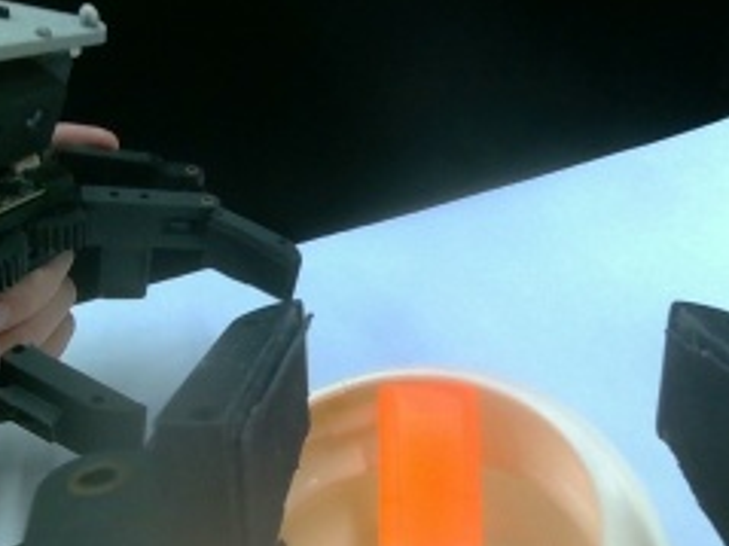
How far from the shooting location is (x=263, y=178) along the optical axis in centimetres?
79.0

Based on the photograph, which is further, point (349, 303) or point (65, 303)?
point (349, 303)

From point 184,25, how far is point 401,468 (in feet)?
2.15

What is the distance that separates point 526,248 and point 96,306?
26.1 centimetres

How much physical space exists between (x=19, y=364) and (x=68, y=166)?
10.2 centimetres

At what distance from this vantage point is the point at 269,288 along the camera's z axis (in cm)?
26.3

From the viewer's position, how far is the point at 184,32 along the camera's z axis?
704 millimetres

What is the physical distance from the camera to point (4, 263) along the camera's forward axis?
8.75 inches

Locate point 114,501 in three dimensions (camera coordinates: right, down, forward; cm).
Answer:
(-2.6, 2.4, 7.0)

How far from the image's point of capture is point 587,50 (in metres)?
0.84

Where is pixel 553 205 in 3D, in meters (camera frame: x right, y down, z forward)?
(0.119, -0.042, 0.408)

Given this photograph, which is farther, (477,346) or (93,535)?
(477,346)

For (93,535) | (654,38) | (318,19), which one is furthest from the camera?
(654,38)

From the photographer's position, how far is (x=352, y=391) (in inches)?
6.10

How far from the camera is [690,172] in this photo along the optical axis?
408 mm

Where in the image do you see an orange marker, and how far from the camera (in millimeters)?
[428,529], 141 millimeters

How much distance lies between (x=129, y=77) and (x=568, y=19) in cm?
51.3

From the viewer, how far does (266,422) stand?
8.3 centimetres
